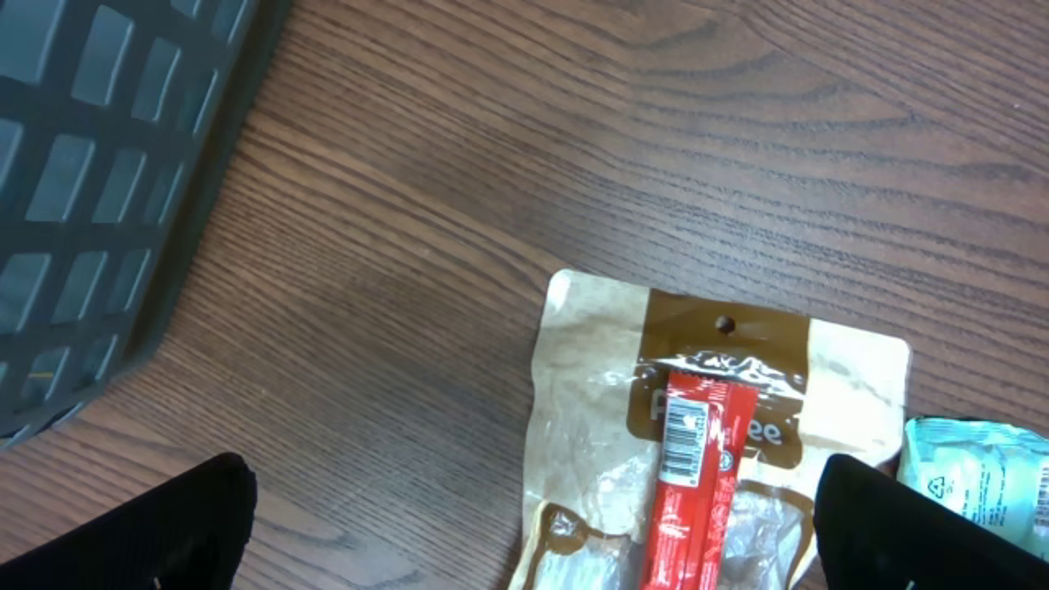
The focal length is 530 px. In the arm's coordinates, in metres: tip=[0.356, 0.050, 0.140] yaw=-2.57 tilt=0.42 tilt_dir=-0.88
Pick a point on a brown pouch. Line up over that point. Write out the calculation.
Brown pouch: pixel (625, 333)
Where the gripper would land: (541, 358)
Offset right in the picture ≈ 0.037 m
Offset up in the picture ≈ 0.012 m
Picture right, in the arm's axes = (cos(yaw), sin(yaw)) = (cos(-2.57), sin(-2.57)) = (-0.841, -0.541)
Picture up, in the arm's axes = (-sin(yaw), cos(yaw)) = (0.541, -0.841)
Move = offset right × picture right + offset up × picture up = 0.037 × (-0.841, -0.541) + 0.012 × (0.541, -0.841) = (-0.025, -0.030) m
Goal = tip + move = (0.356, 0.050) + (-0.025, -0.030) = (0.331, 0.020) m
Distance to move = √((-0.025)² + (-0.030)²) = 0.039 m
Lined up already (within 0.02 m)? 0.039 ≥ 0.02, so no
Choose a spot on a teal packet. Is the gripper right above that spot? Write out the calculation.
Teal packet: pixel (974, 464)
Where the gripper would land: (541, 358)
Offset right in the picture ≈ 0.178 m
Offset up in the picture ≈ -0.039 m
Picture right, in the arm's axes = (cos(yaw), sin(yaw)) = (cos(-2.57), sin(-2.57)) = (-0.841, -0.541)
Picture up, in the arm's axes = (-sin(yaw), cos(yaw)) = (0.541, -0.841)
Move = offset right × picture right + offset up × picture up = 0.178 × (-0.841, -0.541) + (-0.039) × (0.541, -0.841) = (-0.171, -0.063) m
Goal = tip + move = (0.356, 0.050) + (-0.171, -0.063) = (0.185, -0.013) m
Distance to move = √((-0.171)² + (-0.063)²) = 0.182 m
Lined up (within 0.02 m)? 0.182 ≥ 0.02, so no
